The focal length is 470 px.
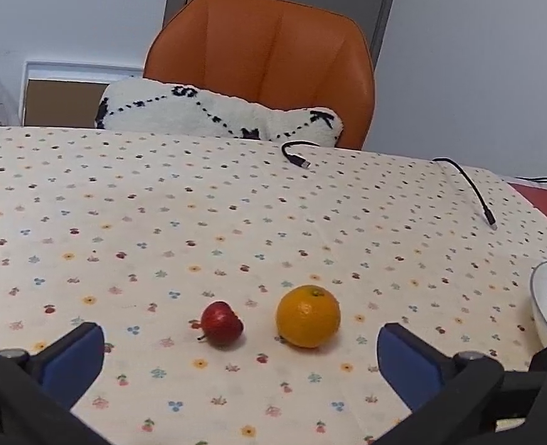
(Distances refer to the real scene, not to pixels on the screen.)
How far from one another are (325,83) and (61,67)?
3.536 ft

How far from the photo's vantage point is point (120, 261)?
0.31 meters

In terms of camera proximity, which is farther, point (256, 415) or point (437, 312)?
point (437, 312)

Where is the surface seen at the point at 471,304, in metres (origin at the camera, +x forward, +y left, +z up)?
(0.364, -0.167, -0.069)

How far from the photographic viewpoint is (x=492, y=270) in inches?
16.68

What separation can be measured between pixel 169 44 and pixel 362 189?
0.59 metres

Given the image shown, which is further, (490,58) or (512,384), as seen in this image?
(490,58)

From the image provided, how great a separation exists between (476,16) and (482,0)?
0.183 feet

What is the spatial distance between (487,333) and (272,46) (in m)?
0.80

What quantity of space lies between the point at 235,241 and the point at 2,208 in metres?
0.19

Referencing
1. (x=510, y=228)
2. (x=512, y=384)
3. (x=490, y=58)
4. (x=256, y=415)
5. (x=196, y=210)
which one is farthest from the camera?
(x=490, y=58)

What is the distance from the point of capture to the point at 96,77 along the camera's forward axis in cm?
152.3

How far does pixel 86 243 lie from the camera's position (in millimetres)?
318

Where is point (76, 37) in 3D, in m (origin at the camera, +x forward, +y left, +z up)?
(1.480, 0.700, 0.668)

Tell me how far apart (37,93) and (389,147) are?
133.2 centimetres

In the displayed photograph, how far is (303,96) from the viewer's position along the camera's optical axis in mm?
969

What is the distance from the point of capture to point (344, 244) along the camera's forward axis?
0.40m

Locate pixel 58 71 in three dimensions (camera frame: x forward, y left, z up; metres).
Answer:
(1.491, 0.767, 0.543)

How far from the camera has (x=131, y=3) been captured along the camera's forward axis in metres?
1.48

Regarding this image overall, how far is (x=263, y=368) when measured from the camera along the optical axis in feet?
0.85

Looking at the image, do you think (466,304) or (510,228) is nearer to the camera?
(466,304)

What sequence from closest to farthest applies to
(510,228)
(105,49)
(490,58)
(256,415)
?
(256,415), (510,228), (490,58), (105,49)

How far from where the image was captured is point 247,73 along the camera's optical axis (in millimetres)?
972
